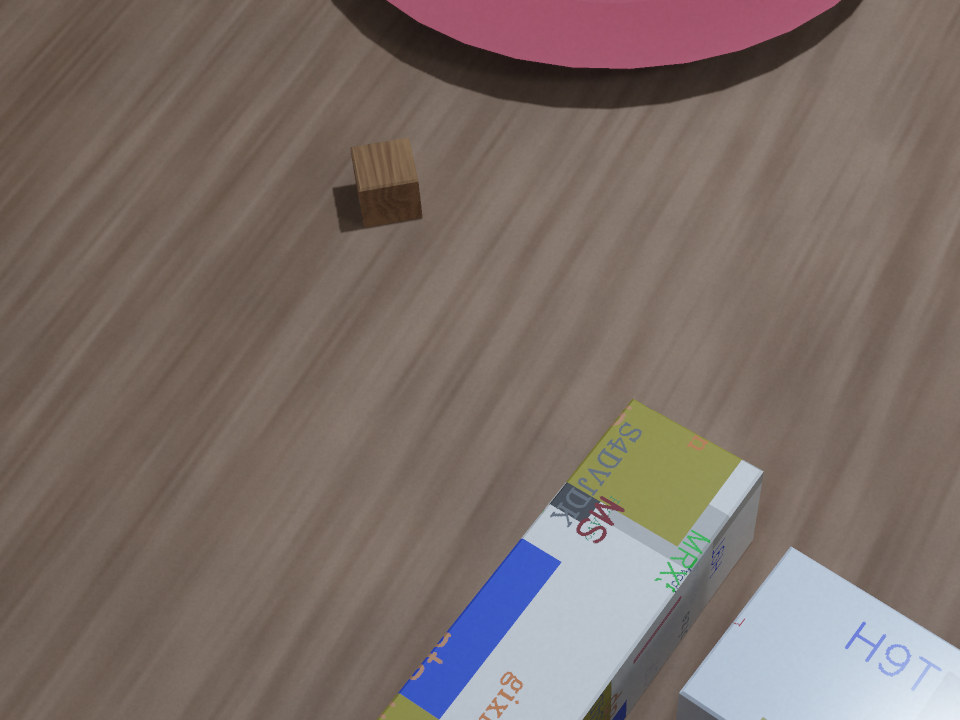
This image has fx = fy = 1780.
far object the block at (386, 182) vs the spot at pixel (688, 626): The block at (386, 182)
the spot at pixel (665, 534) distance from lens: 49 cm
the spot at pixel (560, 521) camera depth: 49 cm
